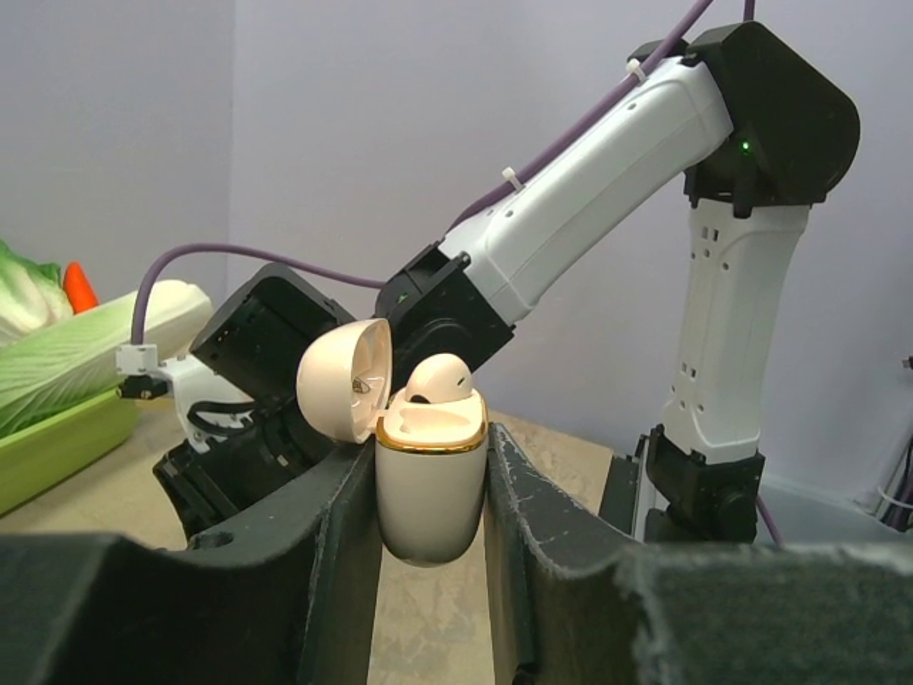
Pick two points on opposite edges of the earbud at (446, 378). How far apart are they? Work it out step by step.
True span ≈ 1.5 cm
Endpoints: (410, 378), (471, 378)
Span in pixels = 471 - 410 = 61 px
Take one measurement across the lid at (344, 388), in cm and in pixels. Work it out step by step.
True span ≈ 2.3 cm
Endpoints: (344, 326), (344, 440)
Span in pixels = 440 - 326 = 114 px
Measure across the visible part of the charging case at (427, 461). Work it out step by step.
True span ≈ 4.9 cm
Endpoints: (341, 325), (474, 535)
Span in pixels = √((474 - 341)² + (535 - 325)²) = 249 px
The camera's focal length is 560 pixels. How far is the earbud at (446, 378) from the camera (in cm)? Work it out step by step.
Distance from the camera = focal length · true span / span in pixels = 560 · 1.5 / 61 = 13.8 cm
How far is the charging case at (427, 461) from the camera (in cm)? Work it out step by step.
Distance from the camera = focal length · true span / span in pixels = 560 · 4.9 / 249 = 11.0 cm
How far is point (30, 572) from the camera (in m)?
0.03
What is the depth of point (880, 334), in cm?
64.7
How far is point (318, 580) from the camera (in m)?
0.07
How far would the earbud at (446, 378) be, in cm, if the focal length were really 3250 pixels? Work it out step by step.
Distance from the camera = focal length · true span / span in pixels = 3250 · 1.5 / 61 = 79.9 cm
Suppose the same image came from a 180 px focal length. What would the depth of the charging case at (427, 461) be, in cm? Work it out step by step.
Distance from the camera = focal length · true span / span in pixels = 180 · 4.9 / 249 = 3.5 cm
